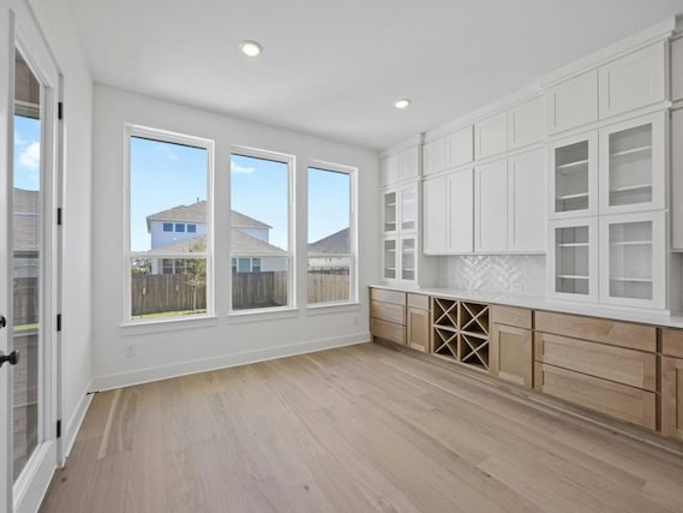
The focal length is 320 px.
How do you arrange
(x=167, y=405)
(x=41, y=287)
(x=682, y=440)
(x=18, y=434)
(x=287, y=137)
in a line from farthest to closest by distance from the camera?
(x=287, y=137) > (x=167, y=405) > (x=682, y=440) > (x=41, y=287) > (x=18, y=434)

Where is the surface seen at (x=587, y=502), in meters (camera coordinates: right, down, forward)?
(1.29, 1.29, 1.74)

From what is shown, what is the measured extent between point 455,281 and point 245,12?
3.74m

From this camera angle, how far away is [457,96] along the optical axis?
3396mm

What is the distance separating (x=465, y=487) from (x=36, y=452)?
7.71 feet

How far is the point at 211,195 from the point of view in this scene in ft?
11.7

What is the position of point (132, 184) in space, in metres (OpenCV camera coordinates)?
(-2.18, -0.75, 3.20)

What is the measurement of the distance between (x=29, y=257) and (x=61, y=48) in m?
1.38

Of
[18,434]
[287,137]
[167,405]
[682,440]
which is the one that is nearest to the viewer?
[18,434]

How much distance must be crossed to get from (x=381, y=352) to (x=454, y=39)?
3.49 meters

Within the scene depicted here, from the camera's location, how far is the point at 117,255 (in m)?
3.02

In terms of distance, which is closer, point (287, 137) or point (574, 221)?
point (574, 221)

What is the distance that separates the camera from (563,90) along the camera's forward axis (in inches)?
115

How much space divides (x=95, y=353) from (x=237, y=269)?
5.23 feet

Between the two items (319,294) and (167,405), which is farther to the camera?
(319,294)

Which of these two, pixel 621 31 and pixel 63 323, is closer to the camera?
pixel 63 323

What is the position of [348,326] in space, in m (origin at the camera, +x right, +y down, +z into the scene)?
(0.09, 1.02, 4.65)

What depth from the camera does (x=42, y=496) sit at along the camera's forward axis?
1.61 meters

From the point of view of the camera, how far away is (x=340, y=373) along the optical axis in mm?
3517

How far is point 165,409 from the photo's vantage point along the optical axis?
2.62m

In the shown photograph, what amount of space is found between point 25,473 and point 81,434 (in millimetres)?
843

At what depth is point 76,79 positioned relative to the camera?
89.7 inches

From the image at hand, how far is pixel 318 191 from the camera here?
4.52 metres
